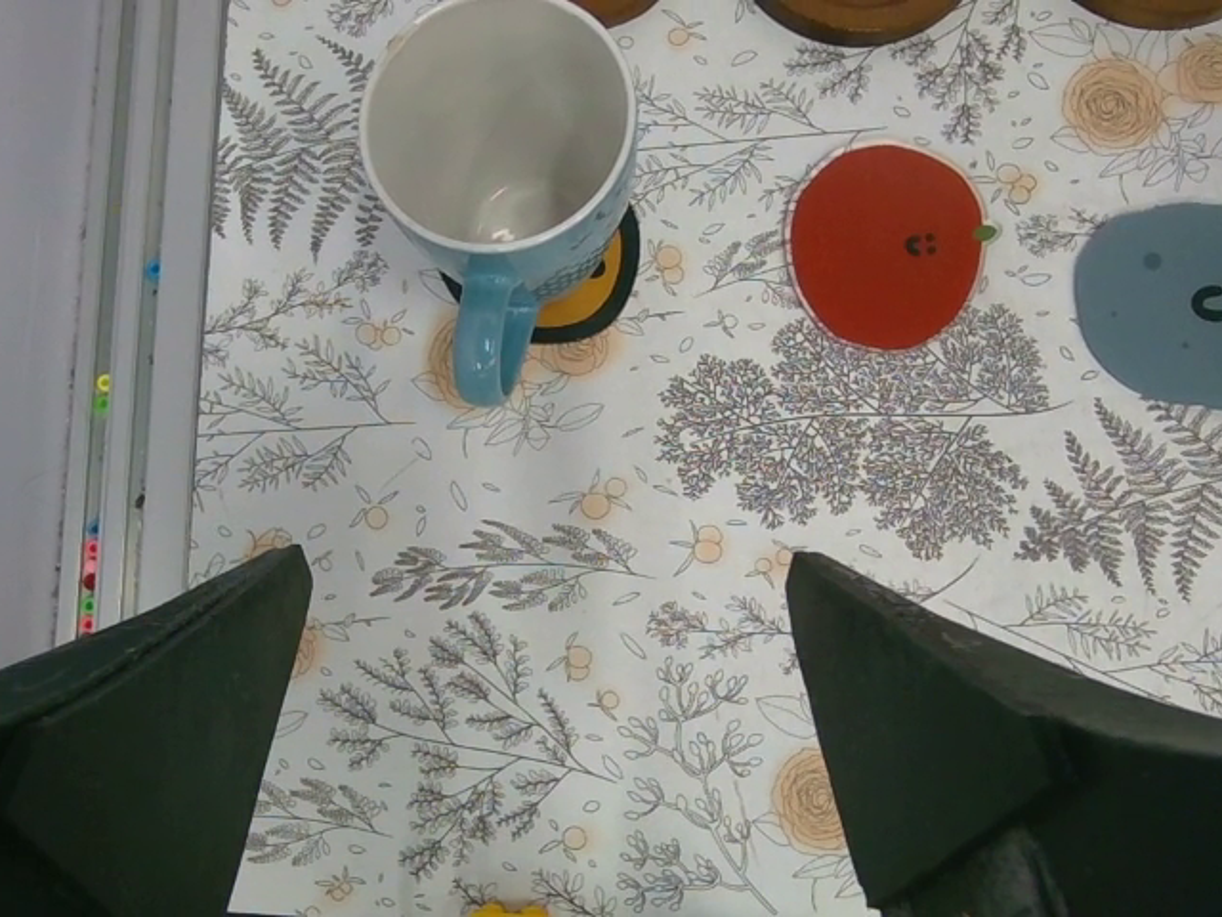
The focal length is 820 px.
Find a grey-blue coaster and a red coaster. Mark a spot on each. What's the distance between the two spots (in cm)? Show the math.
Grey-blue coaster: pixel (1190, 300), depth ≈ 32.2 cm
Red coaster: pixel (886, 214), depth ≈ 33.4 cm
Difference in the image plane ≈ 12.2 cm
Depth difference = 33.4 − 32.2 = 1.2 cm
Distance = √(difference in the image plane² + depth difference²) = √(12.2² + 1.2²) = 12.3 cm
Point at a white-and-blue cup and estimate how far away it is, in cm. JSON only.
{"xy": [499, 106], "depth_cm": 29.6}
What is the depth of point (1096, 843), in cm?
6.5
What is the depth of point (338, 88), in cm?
35.7
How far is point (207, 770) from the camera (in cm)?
10.8
